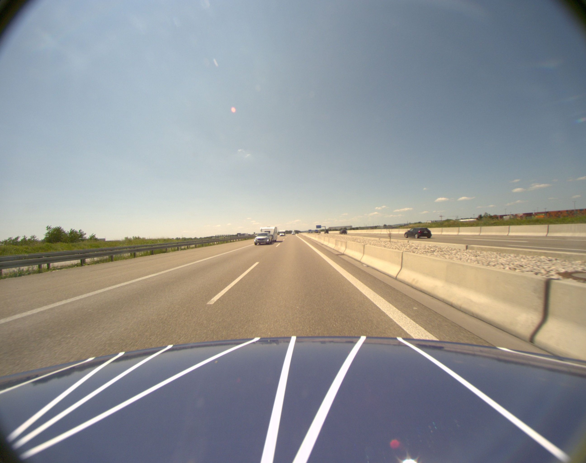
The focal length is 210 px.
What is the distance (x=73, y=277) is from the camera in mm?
9239

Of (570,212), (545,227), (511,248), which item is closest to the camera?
(511,248)

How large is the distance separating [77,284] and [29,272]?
743 centimetres

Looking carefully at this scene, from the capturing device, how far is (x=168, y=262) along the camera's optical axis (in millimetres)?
12906

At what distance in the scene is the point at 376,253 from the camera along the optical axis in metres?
8.05

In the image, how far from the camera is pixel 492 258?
5635 millimetres

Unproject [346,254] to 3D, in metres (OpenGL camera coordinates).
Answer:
(3.14, -1.23, -12.38)

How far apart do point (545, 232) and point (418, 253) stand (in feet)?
76.6

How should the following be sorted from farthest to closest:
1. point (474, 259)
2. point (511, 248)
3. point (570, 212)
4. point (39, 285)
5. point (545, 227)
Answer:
point (570, 212) > point (545, 227) > point (511, 248) > point (39, 285) > point (474, 259)

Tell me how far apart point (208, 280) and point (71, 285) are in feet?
16.6

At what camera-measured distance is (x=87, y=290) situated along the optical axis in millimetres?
6674

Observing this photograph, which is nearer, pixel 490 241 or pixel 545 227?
pixel 490 241

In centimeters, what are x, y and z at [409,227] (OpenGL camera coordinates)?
(2798, 160, -5002)

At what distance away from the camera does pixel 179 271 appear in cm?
951

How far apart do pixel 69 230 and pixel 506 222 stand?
122 metres

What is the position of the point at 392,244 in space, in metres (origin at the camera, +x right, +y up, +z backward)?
(5.11, -0.55, -10.72)

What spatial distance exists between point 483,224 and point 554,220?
313 inches

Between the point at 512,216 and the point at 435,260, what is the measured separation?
32.4 metres

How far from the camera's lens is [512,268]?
4508 mm

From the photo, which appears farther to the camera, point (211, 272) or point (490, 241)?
point (490, 241)

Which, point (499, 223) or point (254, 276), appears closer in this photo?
point (254, 276)

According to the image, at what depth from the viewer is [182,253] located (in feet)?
62.9

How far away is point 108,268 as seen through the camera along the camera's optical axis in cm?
1166
